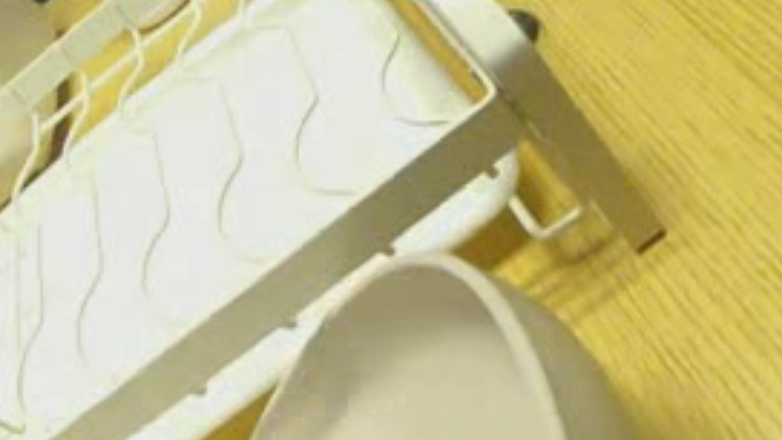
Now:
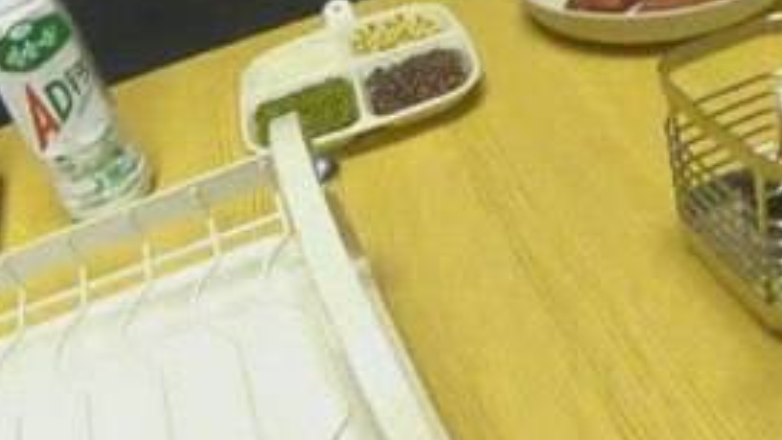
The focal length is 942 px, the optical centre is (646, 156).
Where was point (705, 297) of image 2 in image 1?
out of view
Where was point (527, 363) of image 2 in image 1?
out of view
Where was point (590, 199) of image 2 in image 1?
out of view
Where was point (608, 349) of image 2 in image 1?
out of view
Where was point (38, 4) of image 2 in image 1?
out of view
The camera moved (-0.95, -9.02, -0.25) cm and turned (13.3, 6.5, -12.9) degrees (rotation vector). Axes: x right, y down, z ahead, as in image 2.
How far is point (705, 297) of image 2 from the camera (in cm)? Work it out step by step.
Same point in image 1: out of view, so can't triangulate
Depth ≈ 36.9 cm
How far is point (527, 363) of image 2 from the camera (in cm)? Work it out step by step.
Same point in image 1: out of view, so can't triangulate
Depth ≈ 35.0 cm
